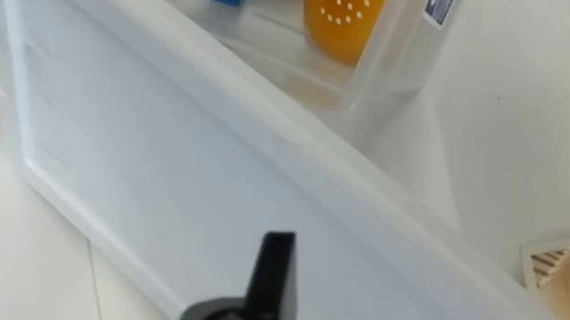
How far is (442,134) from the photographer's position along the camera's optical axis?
36.4cm

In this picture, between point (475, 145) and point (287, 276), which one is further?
point (475, 145)

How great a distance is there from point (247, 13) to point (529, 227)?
0.217 meters

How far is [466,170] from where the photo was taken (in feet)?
1.169

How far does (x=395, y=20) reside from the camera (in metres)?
0.268

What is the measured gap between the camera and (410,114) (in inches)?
14.75

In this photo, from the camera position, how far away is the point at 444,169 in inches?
14.31

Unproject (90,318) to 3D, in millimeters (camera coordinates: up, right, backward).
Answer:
(-123, -149, -534)

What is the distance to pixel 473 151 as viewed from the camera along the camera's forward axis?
0.354 m

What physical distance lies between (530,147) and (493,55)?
5.3 centimetres

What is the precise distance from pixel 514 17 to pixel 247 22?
0.551 ft

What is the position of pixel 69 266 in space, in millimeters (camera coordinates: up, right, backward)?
(-82, -164, -531)

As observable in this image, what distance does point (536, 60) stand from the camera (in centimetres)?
33.6

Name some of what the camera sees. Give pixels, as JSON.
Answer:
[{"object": "small clear rectangular plastic lunchbox", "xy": [406, 21]}, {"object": "flat white rectangular plastic lid", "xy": [195, 159]}]

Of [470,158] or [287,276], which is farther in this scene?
[470,158]

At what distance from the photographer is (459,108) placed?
0.359m

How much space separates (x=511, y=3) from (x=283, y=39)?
0.139 metres
